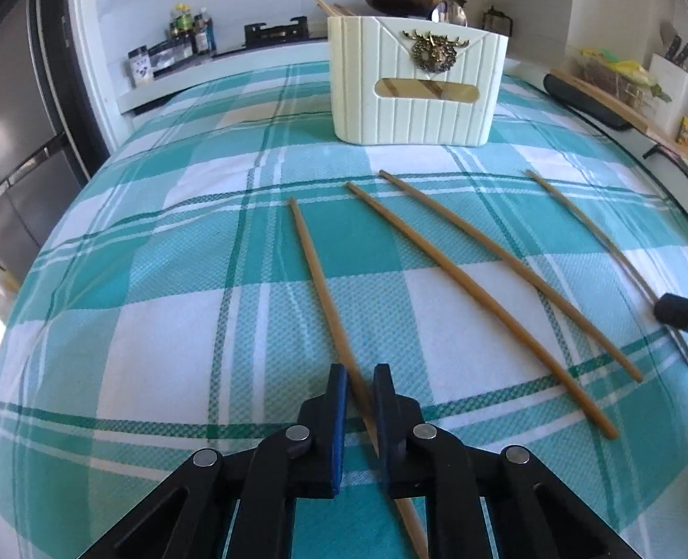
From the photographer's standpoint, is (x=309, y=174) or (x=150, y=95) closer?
(x=309, y=174)

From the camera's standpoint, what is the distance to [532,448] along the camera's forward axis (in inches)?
3.76

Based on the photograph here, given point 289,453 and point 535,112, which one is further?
point 535,112

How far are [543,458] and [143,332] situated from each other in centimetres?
21.1

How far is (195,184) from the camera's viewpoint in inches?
9.18

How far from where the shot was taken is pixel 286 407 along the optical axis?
0.12m

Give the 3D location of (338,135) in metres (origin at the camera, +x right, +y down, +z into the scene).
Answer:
(-0.006, -0.138, 0.266)

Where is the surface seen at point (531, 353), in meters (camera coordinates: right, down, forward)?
(0.093, 0.036, 0.125)

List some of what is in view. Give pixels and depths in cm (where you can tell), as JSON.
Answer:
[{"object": "cream utensil holder", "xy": [414, 79], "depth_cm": 20.9}, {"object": "teal checked tablecloth", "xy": [165, 278], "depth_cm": 16.6}, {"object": "knife block", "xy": [670, 77]}]

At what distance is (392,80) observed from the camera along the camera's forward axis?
211mm

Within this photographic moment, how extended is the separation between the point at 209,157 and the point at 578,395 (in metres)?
0.35

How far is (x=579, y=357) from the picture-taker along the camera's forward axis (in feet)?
0.39

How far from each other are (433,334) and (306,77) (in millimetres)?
530

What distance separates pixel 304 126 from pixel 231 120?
119mm

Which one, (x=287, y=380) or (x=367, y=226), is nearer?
(x=287, y=380)

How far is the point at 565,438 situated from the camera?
0.310 ft

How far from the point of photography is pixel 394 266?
0.538ft

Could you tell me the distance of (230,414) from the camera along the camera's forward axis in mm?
114
